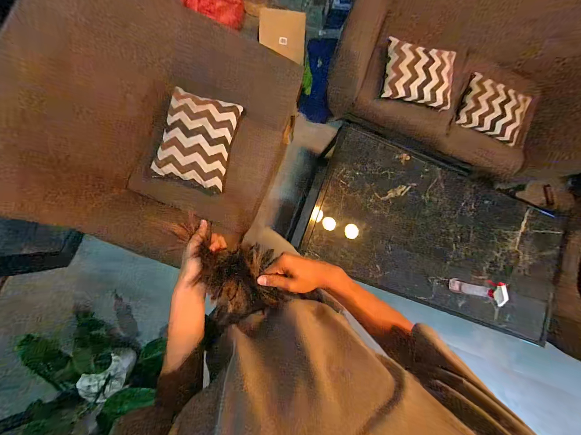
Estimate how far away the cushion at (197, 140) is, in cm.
95.5
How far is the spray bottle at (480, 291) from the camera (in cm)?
101.3
